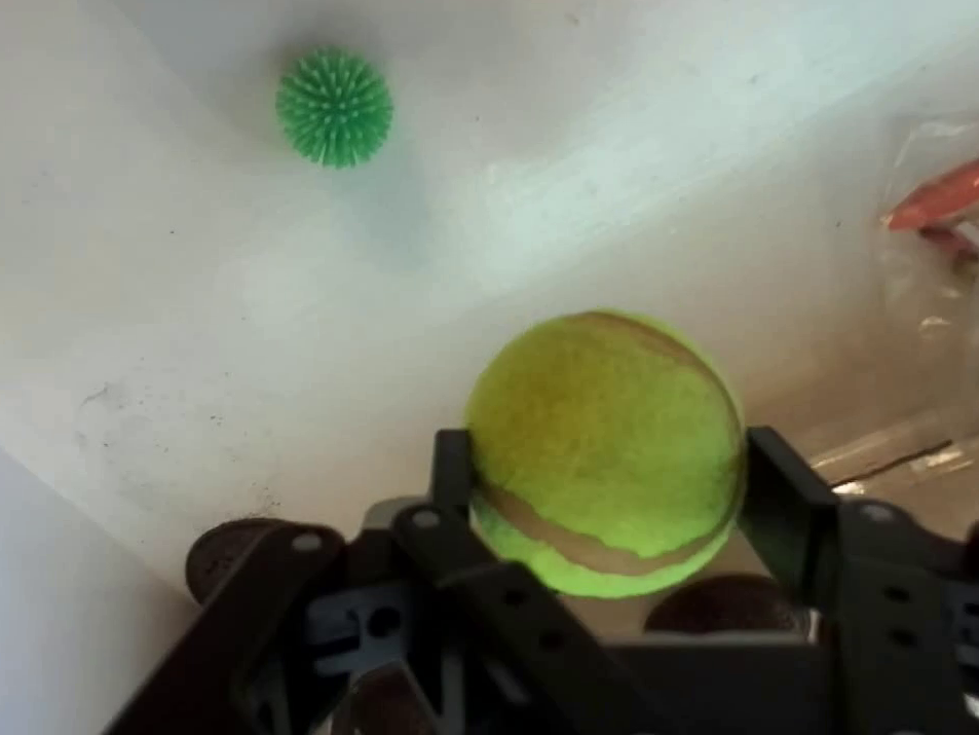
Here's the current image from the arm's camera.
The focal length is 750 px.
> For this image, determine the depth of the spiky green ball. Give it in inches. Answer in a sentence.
That's 9.4 inches.
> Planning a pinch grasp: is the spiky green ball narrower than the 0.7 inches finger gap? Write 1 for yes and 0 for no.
0
